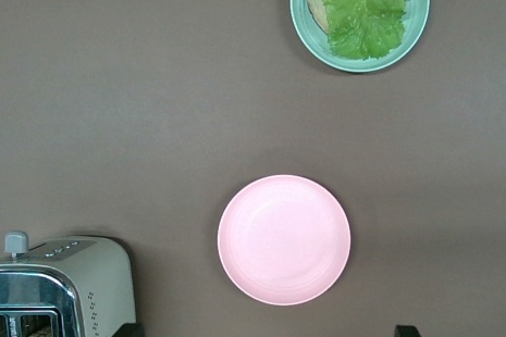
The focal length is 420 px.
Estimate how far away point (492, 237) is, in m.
0.651
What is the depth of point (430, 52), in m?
0.618
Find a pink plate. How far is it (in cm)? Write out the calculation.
Position in the image: (284, 233)
Edge pixels: (218, 240), (349, 240)
Size in pixels = 349 - 218 = 131 px
Real size ≈ 19.8 cm
Distance = focal length · real size / size in pixels = 420 · 19.8 / 131 = 63.5 cm
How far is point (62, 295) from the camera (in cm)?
48.8
